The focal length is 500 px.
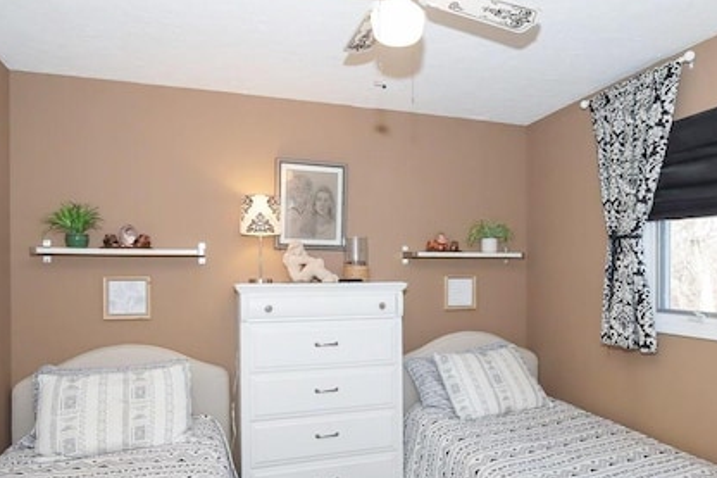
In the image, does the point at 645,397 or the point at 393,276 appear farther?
the point at 393,276

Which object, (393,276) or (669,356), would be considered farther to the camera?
(393,276)

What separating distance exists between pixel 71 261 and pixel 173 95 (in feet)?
3.47

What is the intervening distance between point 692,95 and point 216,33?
2.17 meters

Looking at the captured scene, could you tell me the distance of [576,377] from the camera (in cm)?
296

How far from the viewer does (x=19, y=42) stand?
2.50 metres

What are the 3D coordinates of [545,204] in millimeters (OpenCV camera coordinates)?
(1285, -230, 3342)

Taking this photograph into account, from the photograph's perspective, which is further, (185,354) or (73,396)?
(185,354)

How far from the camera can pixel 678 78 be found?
226 centimetres

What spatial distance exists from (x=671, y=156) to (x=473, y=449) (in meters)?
1.69

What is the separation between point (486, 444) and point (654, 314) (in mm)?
1070

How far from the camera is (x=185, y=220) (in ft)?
9.79

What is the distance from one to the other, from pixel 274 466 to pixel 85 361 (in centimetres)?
114

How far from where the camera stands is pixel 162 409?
8.00ft

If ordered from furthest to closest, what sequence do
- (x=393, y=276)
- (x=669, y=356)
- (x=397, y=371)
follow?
1. (x=393, y=276)
2. (x=397, y=371)
3. (x=669, y=356)

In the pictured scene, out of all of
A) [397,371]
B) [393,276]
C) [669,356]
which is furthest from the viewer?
[393,276]

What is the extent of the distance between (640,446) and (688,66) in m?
1.78

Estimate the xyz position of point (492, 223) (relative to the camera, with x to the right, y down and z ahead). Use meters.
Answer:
(0.95, -0.10, 3.46)

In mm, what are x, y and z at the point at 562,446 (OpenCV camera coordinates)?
(956, 966, 2208)

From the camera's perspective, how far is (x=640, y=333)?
2390 mm

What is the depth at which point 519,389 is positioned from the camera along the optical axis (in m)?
2.80

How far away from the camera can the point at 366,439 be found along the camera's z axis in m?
2.70

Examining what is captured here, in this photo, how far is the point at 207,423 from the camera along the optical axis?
266 centimetres
